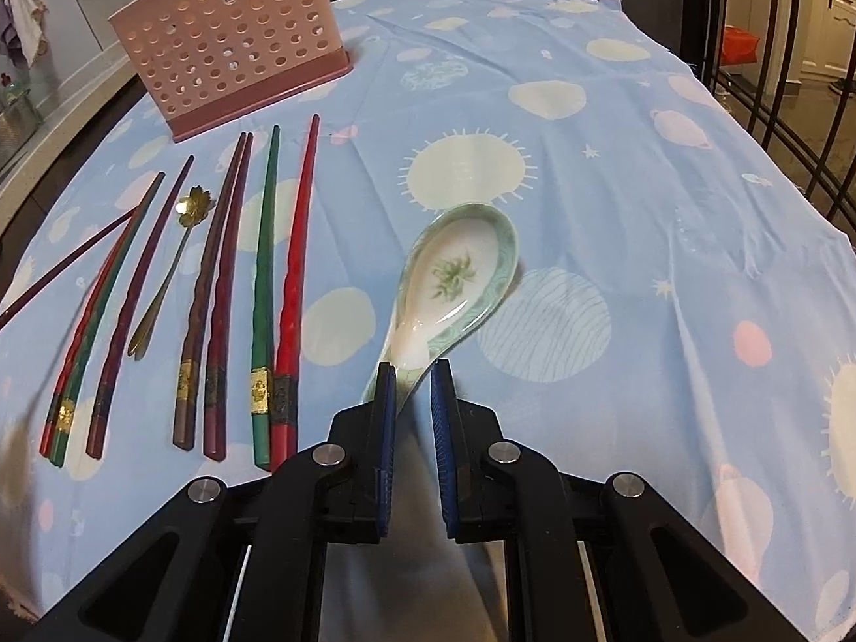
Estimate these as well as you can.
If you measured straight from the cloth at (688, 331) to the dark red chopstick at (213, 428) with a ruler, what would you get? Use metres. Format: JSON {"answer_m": 0.18}
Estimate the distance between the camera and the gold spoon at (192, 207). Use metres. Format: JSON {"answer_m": 0.22}
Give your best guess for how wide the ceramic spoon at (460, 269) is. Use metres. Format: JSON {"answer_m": 0.03}
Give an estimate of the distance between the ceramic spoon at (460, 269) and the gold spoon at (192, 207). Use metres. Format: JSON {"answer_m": 0.18}
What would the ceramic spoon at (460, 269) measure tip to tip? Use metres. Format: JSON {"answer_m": 0.07}
